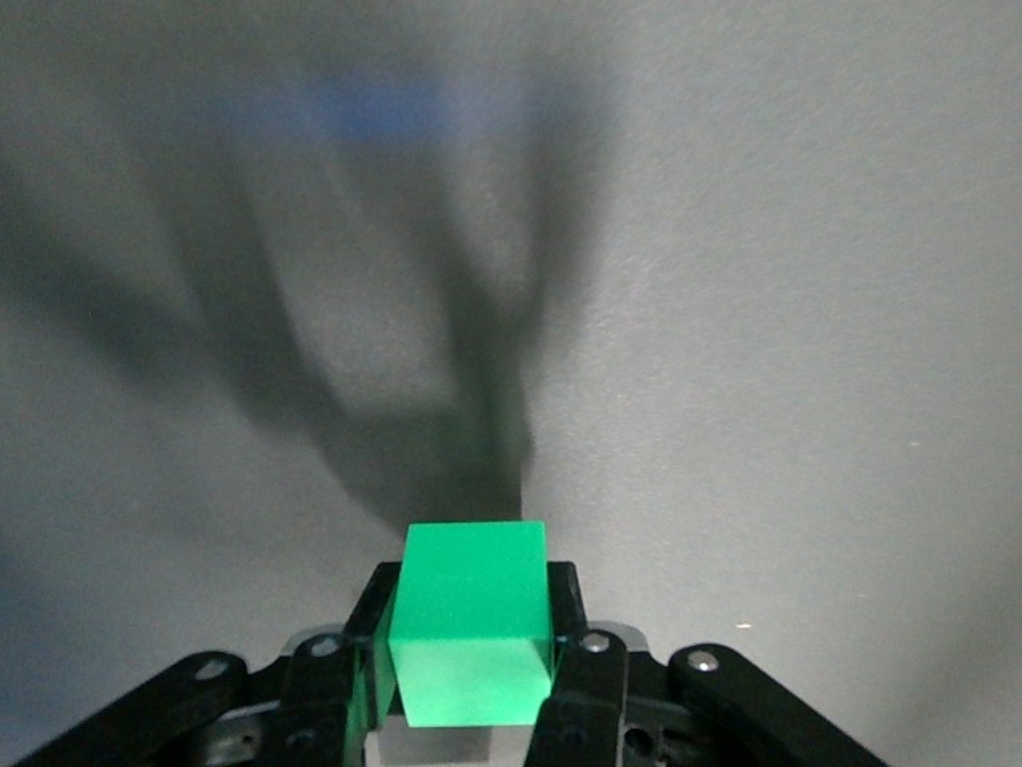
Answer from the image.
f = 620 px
<question>Is the green cube at (470, 630)'s width under 0.9 inches?</question>
<answer>No</answer>
<question>If I'm looking through this camera, how far away is the green cube at (470, 630)? Roughly is fine.</question>
<answer>It's 5 inches away.</answer>
